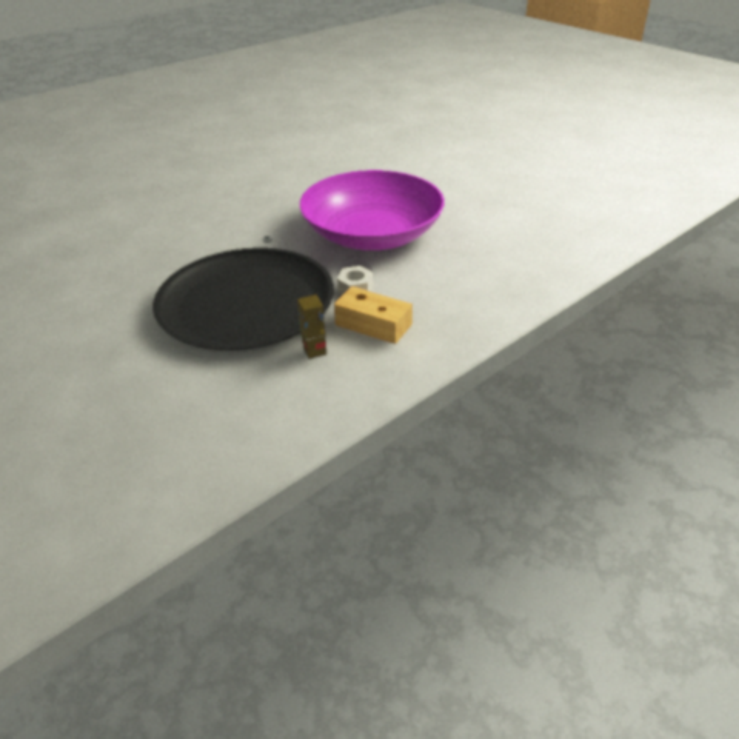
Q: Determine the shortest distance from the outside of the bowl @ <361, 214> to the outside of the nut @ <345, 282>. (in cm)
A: 3
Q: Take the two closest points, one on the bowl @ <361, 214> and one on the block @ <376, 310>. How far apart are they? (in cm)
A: 7
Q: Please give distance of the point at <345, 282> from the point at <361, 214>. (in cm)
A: 17
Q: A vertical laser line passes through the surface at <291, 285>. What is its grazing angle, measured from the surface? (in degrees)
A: 90
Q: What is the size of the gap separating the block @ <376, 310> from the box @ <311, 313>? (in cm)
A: 3
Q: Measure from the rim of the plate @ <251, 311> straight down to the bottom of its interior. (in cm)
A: 1
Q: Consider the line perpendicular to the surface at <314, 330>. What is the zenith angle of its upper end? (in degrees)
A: 89
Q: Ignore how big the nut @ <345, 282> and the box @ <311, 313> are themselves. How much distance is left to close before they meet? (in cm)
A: 8
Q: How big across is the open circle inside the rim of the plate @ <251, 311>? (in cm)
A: 17
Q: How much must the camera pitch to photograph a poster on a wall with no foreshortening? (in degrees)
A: 40
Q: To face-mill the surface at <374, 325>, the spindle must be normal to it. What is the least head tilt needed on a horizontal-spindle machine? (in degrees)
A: 1
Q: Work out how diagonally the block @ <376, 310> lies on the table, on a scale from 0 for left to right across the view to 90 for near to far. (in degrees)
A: 29
